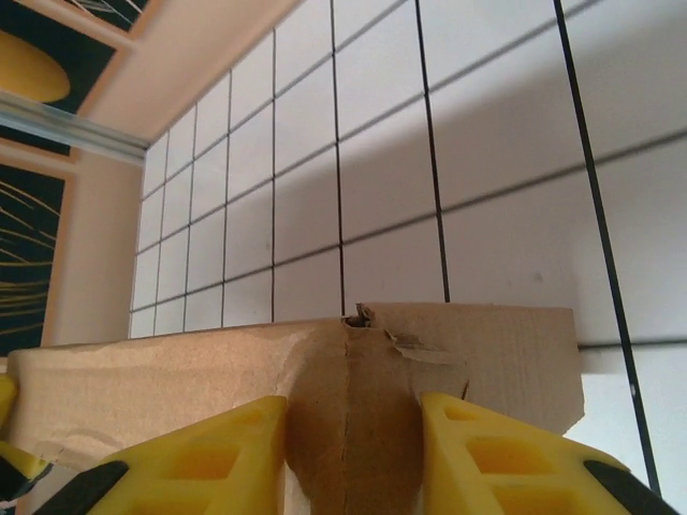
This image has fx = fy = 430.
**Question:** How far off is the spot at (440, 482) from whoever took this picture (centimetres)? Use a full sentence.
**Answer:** The spot at (440, 482) sits 6.7 centimetres from the camera.

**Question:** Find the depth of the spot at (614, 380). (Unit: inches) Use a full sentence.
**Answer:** Relative to the camera, the spot at (614, 380) sits at a depth of 8.4 inches.

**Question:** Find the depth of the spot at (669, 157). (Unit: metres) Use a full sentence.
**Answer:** Relative to the camera, the spot at (669, 157) sits at a depth of 0.211 metres.

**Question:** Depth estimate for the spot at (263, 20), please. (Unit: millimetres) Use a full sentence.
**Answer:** From where the picture was taken, the spot at (263, 20) is about 532 millimetres away.

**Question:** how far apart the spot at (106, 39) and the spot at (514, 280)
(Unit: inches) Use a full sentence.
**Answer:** In the real scene, the spot at (106, 39) and the spot at (514, 280) are separated by 24.4 inches, point to point.

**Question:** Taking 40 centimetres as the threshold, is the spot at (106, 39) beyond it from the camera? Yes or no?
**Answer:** Yes.

